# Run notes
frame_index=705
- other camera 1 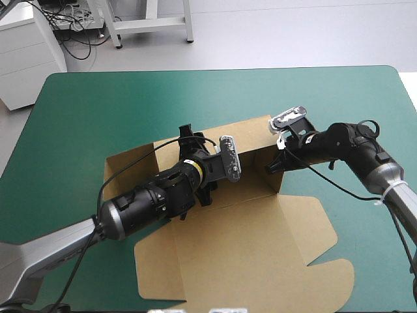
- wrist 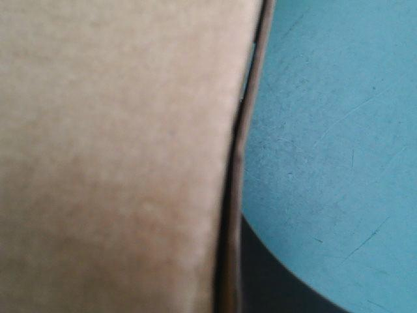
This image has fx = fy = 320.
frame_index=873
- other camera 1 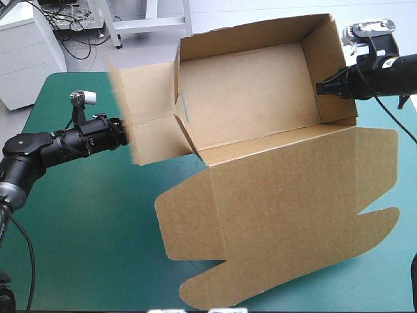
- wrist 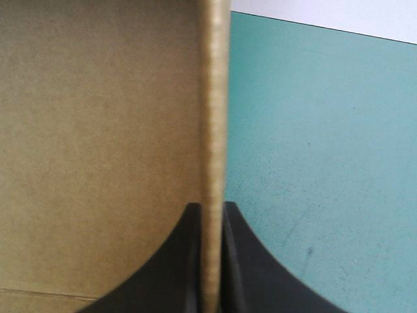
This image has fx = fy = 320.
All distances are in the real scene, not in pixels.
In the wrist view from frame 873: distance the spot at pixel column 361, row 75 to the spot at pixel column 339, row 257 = 27 centimeters
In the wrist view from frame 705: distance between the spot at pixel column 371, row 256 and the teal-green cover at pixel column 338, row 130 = 9 centimeters
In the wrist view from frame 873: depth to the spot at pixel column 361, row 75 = 50 centimeters
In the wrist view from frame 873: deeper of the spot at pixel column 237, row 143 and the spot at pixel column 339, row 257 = the spot at pixel column 237, row 143
